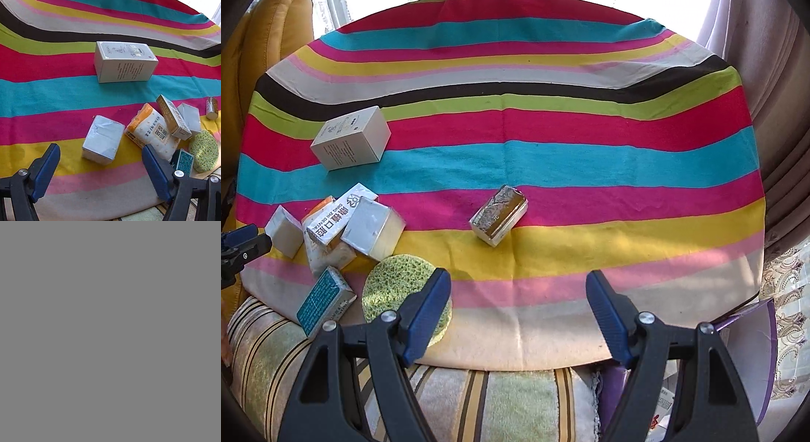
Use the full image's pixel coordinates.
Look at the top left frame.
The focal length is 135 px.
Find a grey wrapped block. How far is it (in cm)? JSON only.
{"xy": [102, 142], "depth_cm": 12.8}
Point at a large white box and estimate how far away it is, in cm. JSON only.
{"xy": [124, 63], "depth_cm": 18.9}
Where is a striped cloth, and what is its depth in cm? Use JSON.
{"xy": [20, 80], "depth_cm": 19.6}
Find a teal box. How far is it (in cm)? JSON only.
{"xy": [183, 161], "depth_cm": 14.4}
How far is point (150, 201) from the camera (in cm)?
14.0
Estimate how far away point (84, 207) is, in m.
0.128
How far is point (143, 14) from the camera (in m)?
0.412
